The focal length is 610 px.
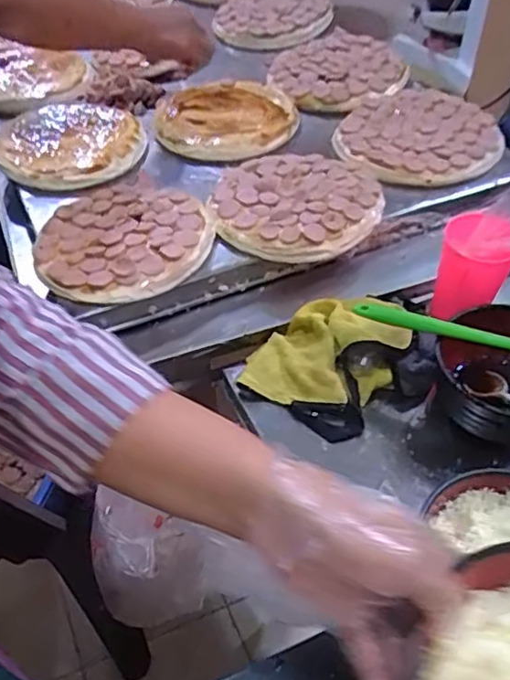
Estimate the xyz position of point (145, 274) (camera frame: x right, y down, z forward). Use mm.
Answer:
(-114, -66, 646)

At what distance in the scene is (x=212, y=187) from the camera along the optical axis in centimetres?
75.3

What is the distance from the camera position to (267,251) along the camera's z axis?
0.69 metres

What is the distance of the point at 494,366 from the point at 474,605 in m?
0.34

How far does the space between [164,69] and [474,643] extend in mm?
919

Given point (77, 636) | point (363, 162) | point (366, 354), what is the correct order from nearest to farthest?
1. point (366, 354)
2. point (363, 162)
3. point (77, 636)

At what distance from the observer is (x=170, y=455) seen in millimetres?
314

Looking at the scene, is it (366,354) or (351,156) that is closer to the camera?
(366,354)

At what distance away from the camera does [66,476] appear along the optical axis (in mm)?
336

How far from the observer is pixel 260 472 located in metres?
0.30

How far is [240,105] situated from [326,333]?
41.0cm

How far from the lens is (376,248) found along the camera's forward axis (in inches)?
29.34

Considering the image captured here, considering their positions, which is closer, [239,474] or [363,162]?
[239,474]

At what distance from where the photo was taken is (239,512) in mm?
304

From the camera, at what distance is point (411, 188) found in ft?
2.54

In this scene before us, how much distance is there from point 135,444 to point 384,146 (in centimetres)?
61.2

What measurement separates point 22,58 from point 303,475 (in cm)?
93.0

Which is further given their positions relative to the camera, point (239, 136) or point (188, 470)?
point (239, 136)

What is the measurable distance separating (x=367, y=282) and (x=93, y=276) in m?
0.31

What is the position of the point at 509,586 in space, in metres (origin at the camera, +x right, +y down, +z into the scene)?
(0.145, 0.141, 0.339)

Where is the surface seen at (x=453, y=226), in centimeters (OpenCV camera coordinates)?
(19.8, -11.1, 63.8)

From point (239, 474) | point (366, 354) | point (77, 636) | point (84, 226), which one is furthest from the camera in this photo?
point (77, 636)

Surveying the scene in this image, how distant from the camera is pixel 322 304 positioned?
656mm
